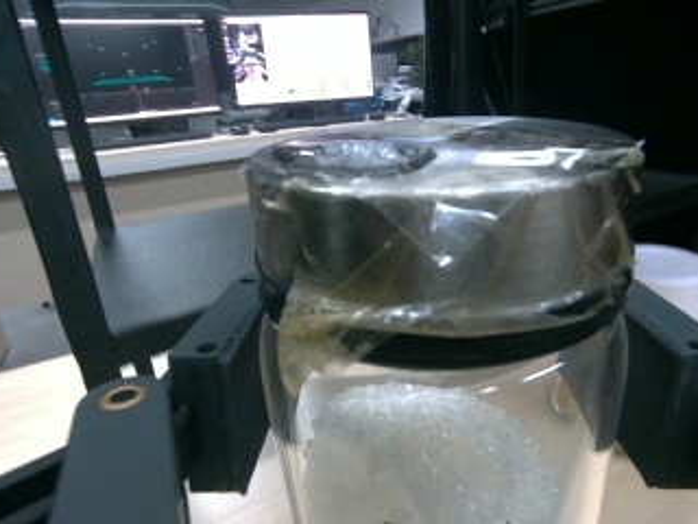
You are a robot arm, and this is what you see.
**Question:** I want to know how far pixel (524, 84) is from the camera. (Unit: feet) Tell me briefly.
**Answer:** The camera is separated from pixel (524, 84) by 4.1 feet.

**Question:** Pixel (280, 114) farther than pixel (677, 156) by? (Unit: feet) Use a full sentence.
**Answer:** The depth of pixel (280, 114) exceeds that of pixel (677, 156) by 3.0 feet.

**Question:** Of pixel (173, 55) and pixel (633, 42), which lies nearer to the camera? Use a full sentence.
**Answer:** Between pixel (173, 55) and pixel (633, 42), the lens is nearest to pixel (633, 42).

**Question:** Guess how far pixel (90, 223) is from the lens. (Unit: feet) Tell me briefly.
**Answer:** The camera's distance to pixel (90, 223) comes out to 4.3 feet.

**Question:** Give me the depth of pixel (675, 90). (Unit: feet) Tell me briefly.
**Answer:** Pixel (675, 90) has a depth from the camera of 3.1 feet.

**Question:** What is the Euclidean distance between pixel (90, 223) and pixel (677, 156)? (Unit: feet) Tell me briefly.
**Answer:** The straight-line distance between pixel (90, 223) and pixel (677, 156) is 4.8 feet.

